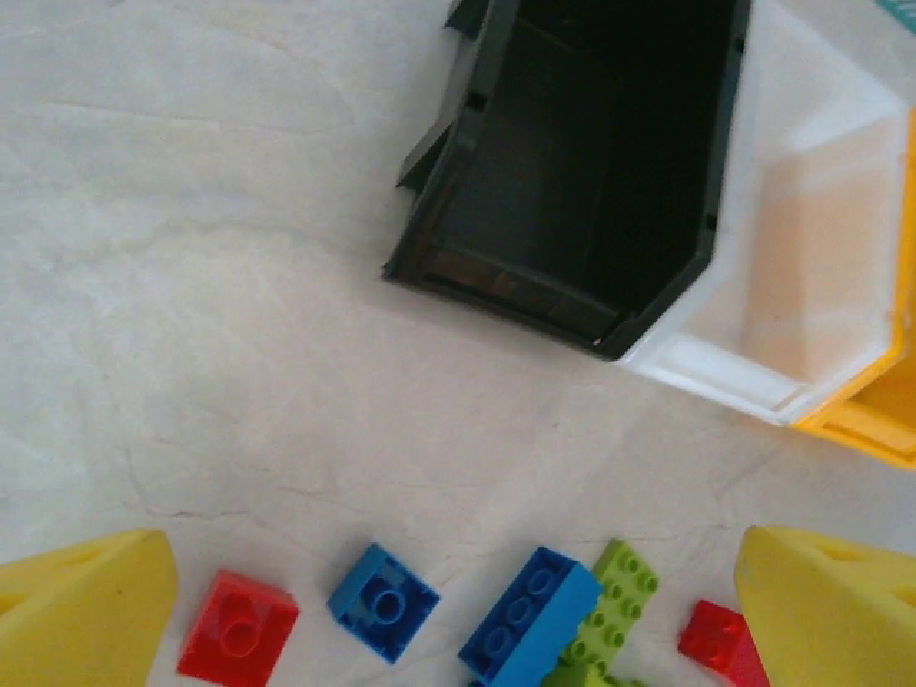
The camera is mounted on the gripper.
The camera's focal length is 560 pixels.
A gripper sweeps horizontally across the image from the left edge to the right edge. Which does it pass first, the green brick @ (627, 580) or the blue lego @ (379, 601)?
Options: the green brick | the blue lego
the blue lego
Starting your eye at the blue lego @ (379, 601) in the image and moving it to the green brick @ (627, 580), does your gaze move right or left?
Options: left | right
right
